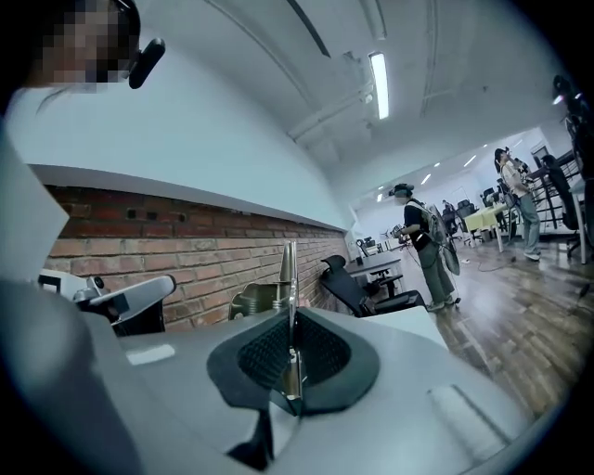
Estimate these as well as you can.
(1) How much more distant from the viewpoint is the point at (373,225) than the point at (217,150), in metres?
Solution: 3.93 m
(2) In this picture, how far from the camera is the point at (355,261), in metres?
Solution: 2.64 m
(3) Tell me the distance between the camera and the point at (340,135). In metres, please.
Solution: 2.40 m
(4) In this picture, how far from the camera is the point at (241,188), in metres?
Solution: 0.66 m
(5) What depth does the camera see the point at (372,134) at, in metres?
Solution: 2.67 m
